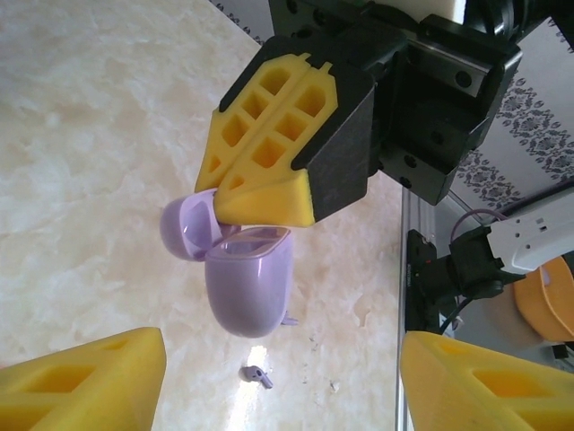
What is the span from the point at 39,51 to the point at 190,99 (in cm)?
16.1

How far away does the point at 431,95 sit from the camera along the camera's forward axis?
0.430 ft

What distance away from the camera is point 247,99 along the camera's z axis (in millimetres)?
132

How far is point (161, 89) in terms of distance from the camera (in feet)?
1.388

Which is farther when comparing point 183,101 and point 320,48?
point 183,101

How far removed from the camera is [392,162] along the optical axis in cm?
16.0

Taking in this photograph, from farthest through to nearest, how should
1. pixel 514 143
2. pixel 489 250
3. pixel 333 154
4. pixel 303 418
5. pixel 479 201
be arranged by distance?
pixel 479 201
pixel 514 143
pixel 489 250
pixel 303 418
pixel 333 154

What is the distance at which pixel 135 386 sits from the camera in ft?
0.254

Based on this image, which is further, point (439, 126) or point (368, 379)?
point (368, 379)

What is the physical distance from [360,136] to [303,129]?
20 millimetres

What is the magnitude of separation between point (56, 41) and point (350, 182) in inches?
15.12

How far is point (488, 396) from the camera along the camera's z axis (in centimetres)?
6.1

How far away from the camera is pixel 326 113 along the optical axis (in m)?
0.116

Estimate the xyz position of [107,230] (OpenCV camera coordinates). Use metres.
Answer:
(-0.157, 0.011, 0.317)

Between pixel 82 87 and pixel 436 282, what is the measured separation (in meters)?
0.525

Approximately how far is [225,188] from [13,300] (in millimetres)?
231

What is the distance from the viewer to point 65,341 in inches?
10.40

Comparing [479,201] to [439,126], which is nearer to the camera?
[439,126]

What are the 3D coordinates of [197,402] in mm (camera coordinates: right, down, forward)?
(-72, 158, 301)

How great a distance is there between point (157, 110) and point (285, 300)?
1.173 feet

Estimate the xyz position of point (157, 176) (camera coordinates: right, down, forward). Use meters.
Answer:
(-0.130, -0.044, 0.370)

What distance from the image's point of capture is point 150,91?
16.22 inches

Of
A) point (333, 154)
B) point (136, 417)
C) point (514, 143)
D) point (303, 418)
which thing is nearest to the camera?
point (136, 417)
